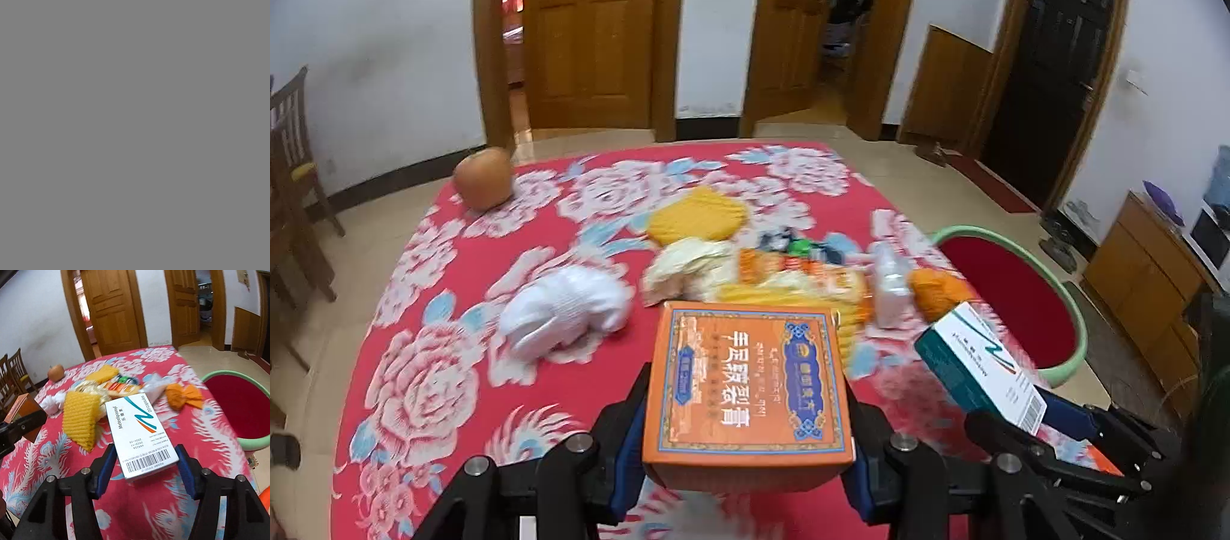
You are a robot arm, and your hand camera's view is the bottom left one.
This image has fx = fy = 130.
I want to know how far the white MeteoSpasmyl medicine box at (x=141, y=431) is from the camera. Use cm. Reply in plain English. The camera is separated from the white MeteoSpasmyl medicine box at (x=141, y=431) by 11.6 centimeters.
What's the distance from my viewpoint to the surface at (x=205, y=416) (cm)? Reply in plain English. In camera coordinates, the surface at (x=205, y=416) has a depth of 18.3 centimeters.
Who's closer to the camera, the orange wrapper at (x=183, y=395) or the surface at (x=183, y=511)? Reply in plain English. Looking at the orange wrapper at (x=183, y=395) and the surface at (x=183, y=511), what sits nearer the lens is the surface at (x=183, y=511).
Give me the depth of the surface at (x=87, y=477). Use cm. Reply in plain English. Along the camera's viewing axis, the surface at (x=87, y=477) is 6.8 centimeters out.
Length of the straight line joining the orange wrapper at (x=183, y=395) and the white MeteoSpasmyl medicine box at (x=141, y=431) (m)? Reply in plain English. Measured point to point, the orange wrapper at (x=183, y=395) and the white MeteoSpasmyl medicine box at (x=141, y=431) are 0.123 meters apart.
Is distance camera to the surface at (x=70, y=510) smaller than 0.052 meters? nope
